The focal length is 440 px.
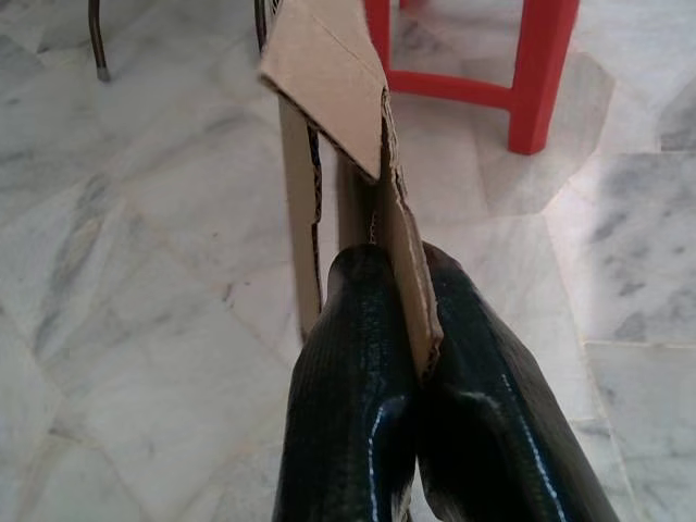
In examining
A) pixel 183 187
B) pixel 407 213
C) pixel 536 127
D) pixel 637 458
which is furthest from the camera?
pixel 183 187

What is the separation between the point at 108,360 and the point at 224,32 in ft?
2.48

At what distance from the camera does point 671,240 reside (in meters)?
0.70

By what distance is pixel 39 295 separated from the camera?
2.873 feet

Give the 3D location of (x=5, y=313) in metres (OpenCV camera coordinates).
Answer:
(-0.693, 0.111, 0.879)

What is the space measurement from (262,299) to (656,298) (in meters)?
0.64

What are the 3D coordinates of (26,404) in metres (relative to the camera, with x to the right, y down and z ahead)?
(-0.602, 0.271, 0.814)

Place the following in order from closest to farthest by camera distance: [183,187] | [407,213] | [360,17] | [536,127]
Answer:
[407,213], [360,17], [536,127], [183,187]

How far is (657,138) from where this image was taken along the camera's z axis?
0.78 meters

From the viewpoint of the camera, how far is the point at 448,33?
889 millimetres

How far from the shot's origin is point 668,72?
816 millimetres

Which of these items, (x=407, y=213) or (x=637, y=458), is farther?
(x=637, y=458)

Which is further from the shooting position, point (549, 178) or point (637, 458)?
point (549, 178)

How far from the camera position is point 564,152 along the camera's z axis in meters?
0.79

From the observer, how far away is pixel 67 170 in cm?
96.2

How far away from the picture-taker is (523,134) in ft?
2.49

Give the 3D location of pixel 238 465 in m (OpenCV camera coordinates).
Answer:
(-0.175, 0.329, 0.692)

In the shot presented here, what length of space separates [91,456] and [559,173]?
95.8cm

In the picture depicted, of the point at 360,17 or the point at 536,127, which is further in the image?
the point at 536,127

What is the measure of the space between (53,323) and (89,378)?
0.473 ft

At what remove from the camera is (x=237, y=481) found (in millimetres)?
684

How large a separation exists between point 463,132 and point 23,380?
961 mm

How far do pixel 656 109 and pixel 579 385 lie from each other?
53.2cm
